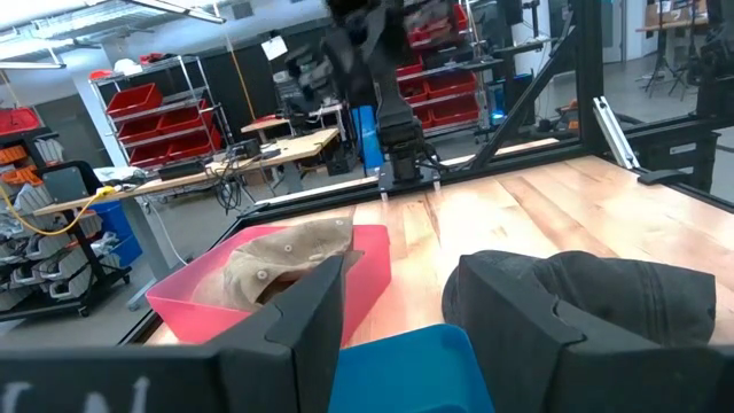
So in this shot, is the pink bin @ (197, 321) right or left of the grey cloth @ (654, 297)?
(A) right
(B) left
(B) left

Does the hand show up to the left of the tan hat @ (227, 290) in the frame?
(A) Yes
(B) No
(B) No

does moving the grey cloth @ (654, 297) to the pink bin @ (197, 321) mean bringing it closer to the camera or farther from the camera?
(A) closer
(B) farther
(B) farther

